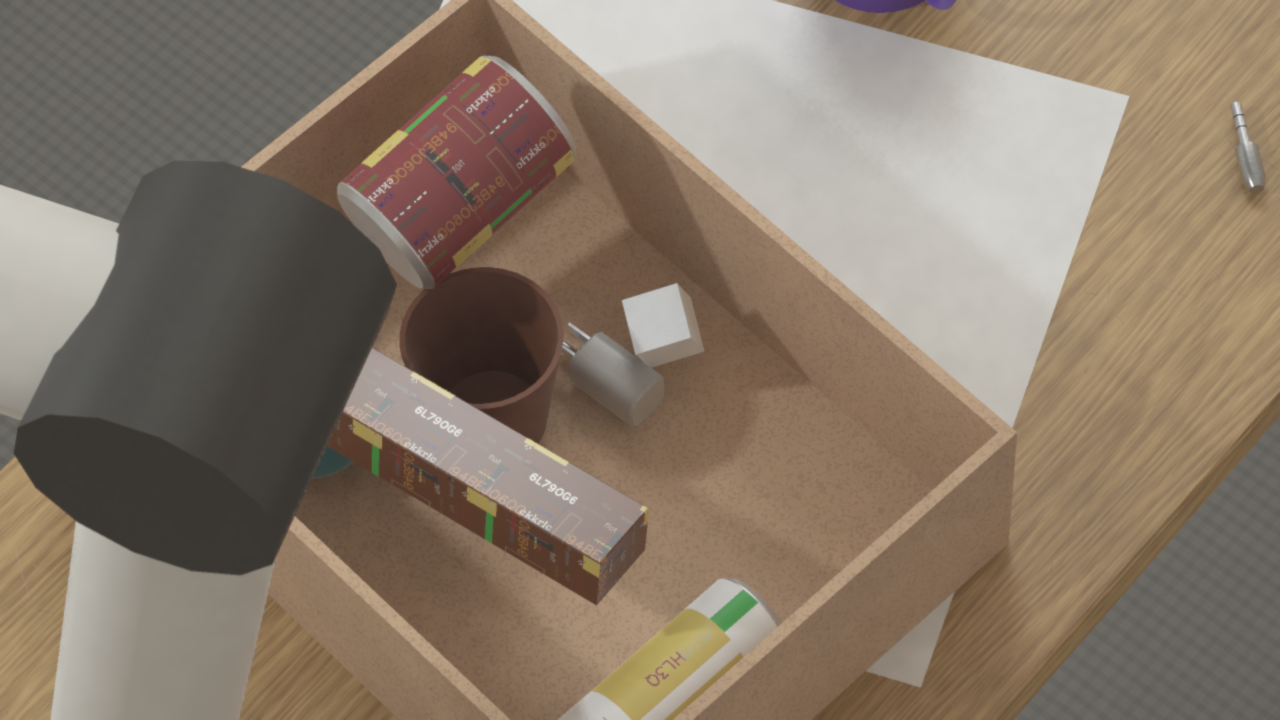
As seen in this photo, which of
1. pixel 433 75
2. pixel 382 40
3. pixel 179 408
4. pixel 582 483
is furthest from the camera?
pixel 382 40

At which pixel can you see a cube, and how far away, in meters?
(663, 325), 2.420 meters

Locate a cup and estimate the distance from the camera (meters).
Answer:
[488,344], 2.453 meters

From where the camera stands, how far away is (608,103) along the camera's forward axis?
2426 millimetres

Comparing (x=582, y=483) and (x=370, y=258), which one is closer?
(x=370, y=258)

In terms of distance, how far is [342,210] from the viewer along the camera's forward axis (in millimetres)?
2506

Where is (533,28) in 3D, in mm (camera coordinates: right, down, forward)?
(-57, -178, 2446)

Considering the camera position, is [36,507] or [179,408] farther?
[36,507]

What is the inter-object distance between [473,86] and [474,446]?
0.194 meters

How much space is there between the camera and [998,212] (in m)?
2.518

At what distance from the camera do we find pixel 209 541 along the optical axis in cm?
169.1

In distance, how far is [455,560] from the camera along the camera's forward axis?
2417 millimetres

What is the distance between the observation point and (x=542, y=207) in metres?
2.526

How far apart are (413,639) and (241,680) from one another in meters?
0.340

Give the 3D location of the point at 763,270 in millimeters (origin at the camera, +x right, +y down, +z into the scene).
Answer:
(65, -47, 2411)

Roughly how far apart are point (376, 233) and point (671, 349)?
6.79 inches

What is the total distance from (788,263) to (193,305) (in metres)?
0.761

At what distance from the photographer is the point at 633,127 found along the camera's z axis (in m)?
2.421

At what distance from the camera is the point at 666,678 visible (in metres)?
2.319
